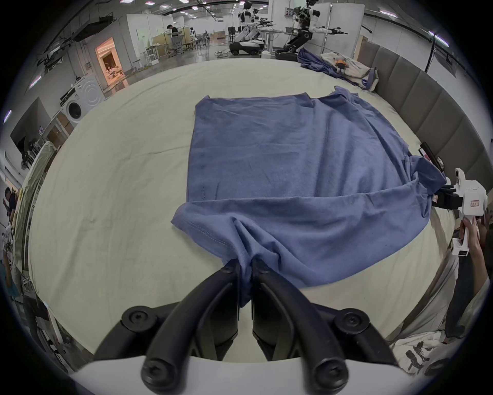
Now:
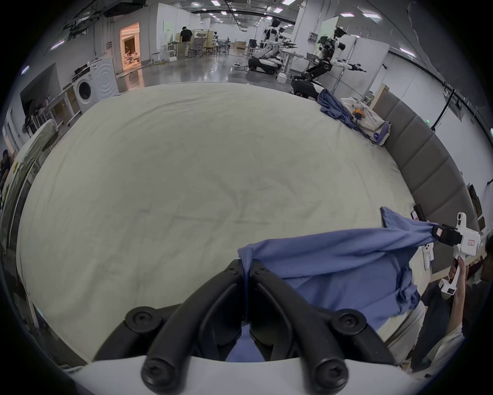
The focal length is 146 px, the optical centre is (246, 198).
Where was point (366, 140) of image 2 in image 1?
[354, 87]
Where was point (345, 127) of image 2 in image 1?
[329, 77]
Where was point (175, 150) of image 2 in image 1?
[155, 112]
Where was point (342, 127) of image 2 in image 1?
[325, 77]
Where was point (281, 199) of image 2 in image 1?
[257, 121]
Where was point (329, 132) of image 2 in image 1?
[310, 78]
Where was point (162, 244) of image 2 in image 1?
[137, 179]
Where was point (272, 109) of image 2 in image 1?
[248, 69]
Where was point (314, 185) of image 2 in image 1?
[295, 110]
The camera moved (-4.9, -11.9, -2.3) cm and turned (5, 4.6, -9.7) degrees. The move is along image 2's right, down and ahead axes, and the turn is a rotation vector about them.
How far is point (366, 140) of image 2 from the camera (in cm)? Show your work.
In image 1: (354, 87)
Lens distortion: too large to triangulate
Estimated depth: about 58.8 cm
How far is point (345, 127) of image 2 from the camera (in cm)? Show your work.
In image 1: (329, 77)
Lens distortion: too large to triangulate
Estimated depth: about 59.3 cm
